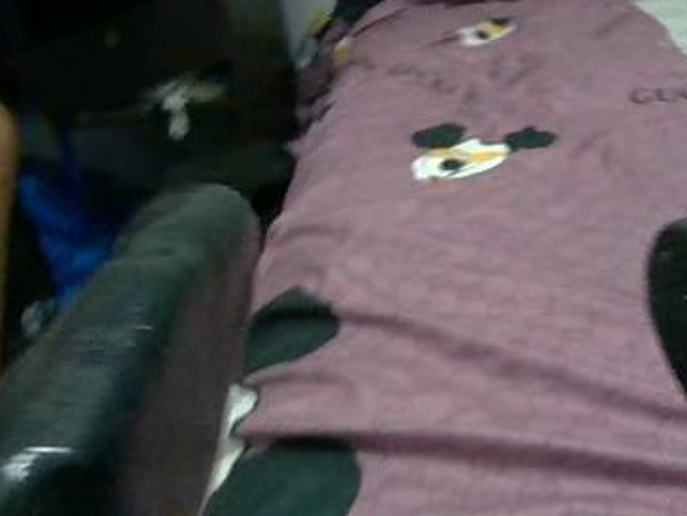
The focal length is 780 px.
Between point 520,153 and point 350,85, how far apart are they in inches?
13.06

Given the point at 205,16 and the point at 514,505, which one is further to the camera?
the point at 205,16

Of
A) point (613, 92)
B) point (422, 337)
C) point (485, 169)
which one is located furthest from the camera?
point (613, 92)

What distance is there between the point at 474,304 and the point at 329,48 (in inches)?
37.95

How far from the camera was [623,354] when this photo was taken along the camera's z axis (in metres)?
0.375

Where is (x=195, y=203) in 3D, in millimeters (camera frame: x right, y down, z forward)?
(-18, -7, 97)

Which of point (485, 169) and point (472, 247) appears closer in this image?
point (472, 247)

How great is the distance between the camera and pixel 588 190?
0.571 meters

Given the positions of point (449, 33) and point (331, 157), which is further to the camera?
point (449, 33)

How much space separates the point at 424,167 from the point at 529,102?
171 millimetres

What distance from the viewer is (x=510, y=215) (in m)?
0.551

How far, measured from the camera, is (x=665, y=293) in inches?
3.90

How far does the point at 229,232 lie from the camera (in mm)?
95

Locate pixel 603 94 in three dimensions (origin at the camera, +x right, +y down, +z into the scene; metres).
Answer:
(0.268, -0.167, 0.767)

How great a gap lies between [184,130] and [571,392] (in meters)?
0.889

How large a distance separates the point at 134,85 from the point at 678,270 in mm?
1092

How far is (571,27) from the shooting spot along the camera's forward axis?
101.7cm

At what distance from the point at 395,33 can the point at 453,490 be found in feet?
3.216

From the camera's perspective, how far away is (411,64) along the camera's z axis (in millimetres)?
950

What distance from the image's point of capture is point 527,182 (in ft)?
1.991

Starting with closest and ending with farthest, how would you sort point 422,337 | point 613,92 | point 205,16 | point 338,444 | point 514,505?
point 514,505 < point 338,444 < point 422,337 < point 613,92 < point 205,16

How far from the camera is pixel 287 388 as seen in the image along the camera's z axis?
416 millimetres

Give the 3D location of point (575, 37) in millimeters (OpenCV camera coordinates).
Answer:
(303, -288, 973)
